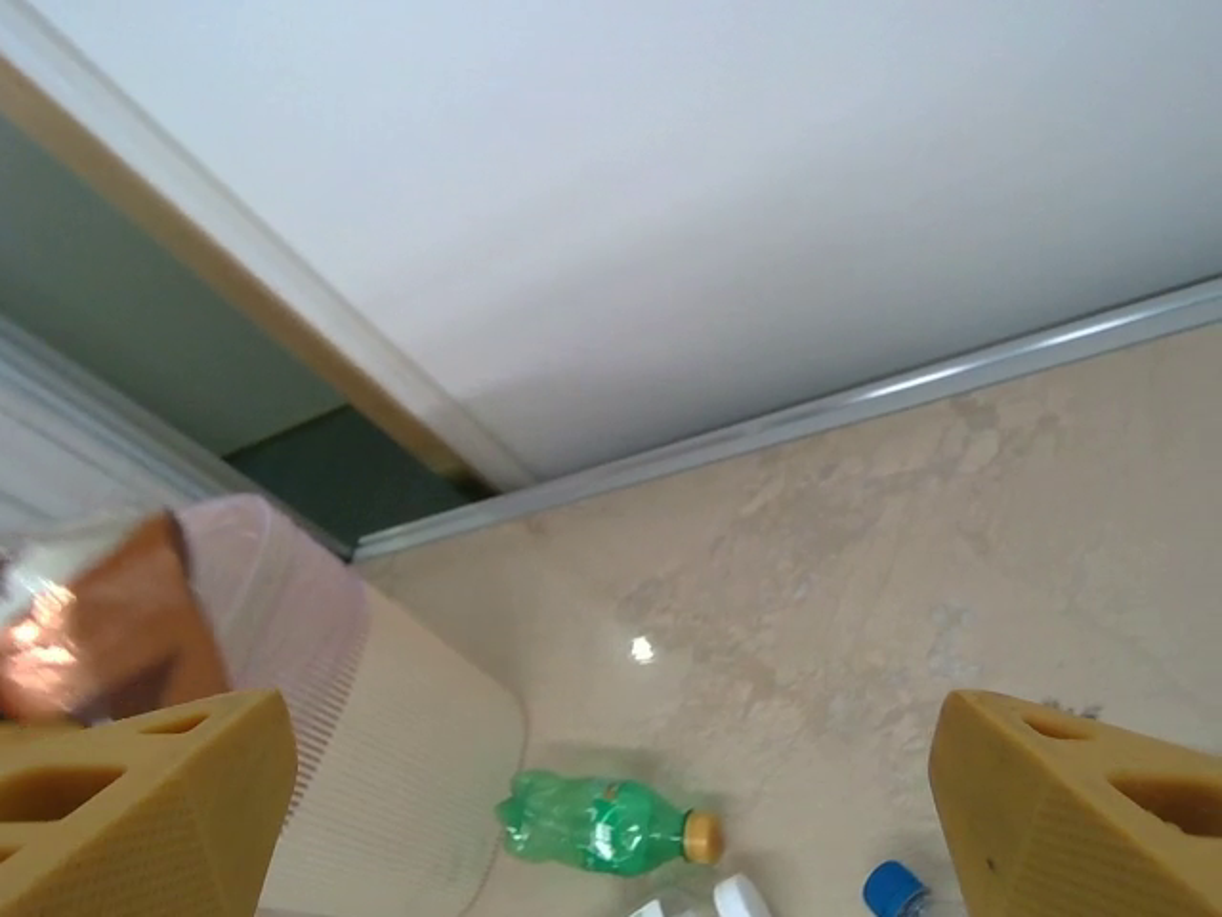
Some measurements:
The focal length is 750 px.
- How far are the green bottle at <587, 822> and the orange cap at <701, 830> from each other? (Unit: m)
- ~0.078 metres
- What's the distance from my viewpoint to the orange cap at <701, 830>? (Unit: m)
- ~0.490 metres
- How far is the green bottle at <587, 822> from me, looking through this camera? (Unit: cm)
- ~51.0 centimetres
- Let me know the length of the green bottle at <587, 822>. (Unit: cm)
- ~16.3 centimetres
